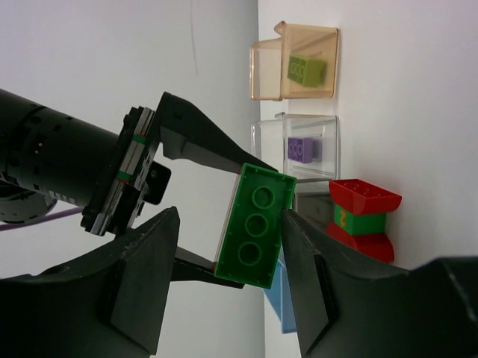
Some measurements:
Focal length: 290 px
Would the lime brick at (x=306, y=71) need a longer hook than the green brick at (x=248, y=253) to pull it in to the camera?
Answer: yes
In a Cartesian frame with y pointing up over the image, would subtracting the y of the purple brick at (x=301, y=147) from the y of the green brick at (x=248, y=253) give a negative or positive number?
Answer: negative
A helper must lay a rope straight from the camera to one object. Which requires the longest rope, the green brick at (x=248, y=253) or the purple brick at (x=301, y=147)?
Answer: the purple brick
